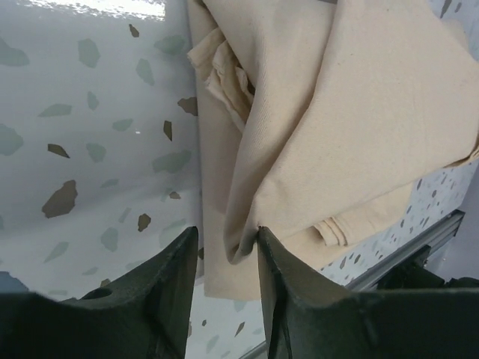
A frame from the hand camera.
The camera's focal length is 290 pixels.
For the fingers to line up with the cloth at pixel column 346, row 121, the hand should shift 65 mm to the right.
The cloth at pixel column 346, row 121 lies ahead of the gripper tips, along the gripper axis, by 50 mm.
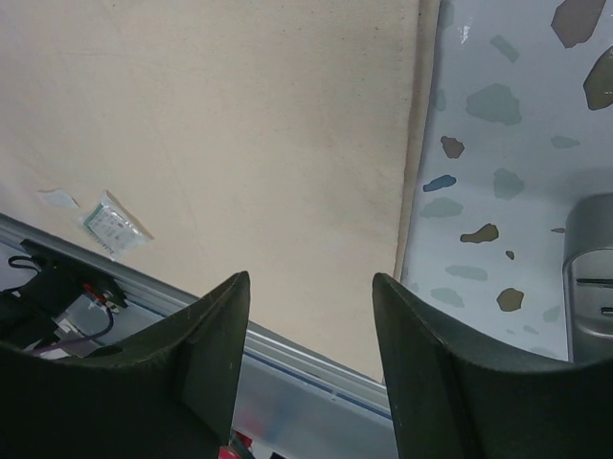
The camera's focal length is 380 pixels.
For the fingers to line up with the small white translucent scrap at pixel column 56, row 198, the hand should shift 269 mm to the left.
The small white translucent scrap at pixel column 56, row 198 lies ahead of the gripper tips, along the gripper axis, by 197 mm.
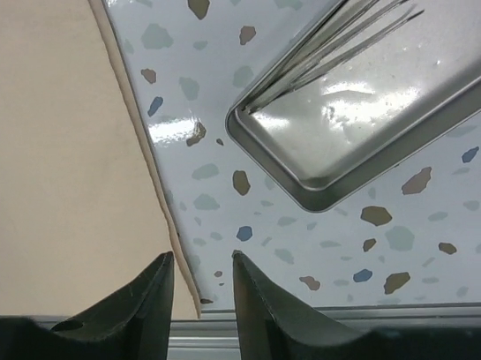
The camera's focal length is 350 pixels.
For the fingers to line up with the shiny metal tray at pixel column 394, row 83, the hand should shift 108 mm to the right.
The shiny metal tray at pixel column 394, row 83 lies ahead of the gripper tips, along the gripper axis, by 102 mm.
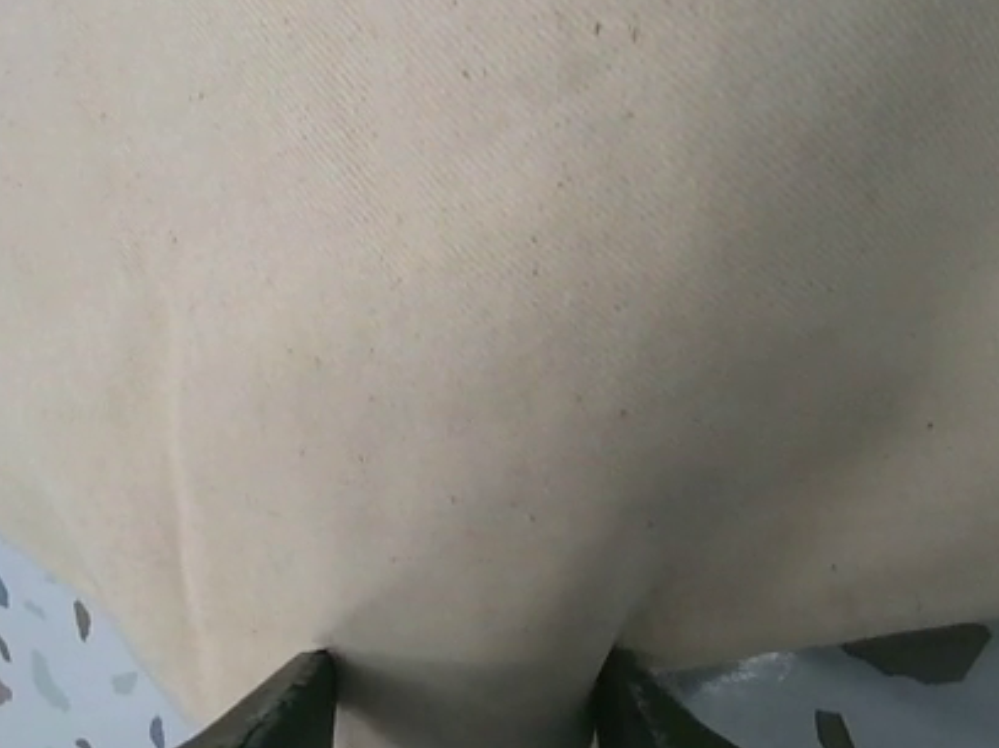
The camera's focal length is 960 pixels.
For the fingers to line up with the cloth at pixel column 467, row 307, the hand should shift 3 mm to the right.
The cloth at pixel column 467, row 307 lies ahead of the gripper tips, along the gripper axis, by 6 mm.
